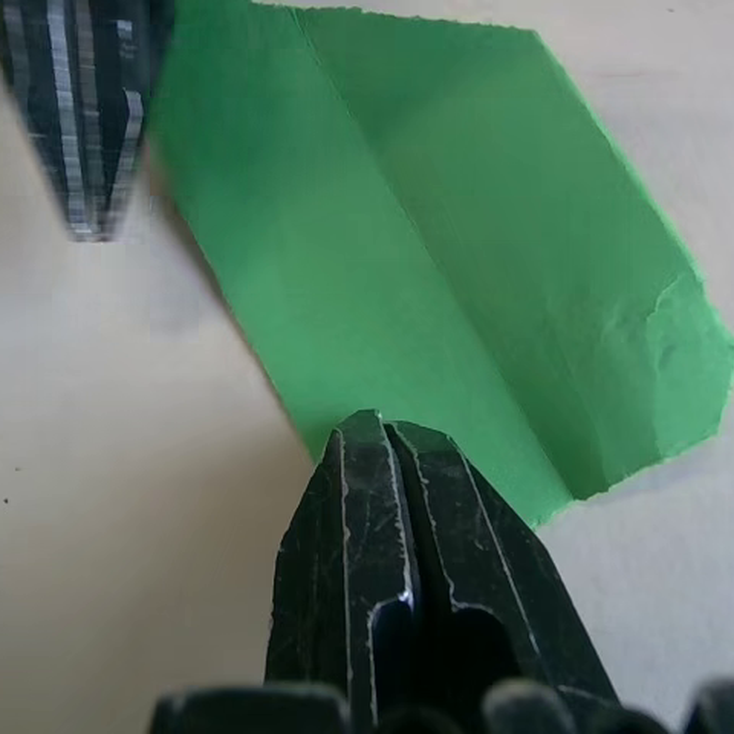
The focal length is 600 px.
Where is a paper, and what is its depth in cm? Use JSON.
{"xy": [435, 248], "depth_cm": 12.5}
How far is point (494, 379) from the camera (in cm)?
11.5
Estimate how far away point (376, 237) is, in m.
0.126
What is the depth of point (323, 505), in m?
0.070
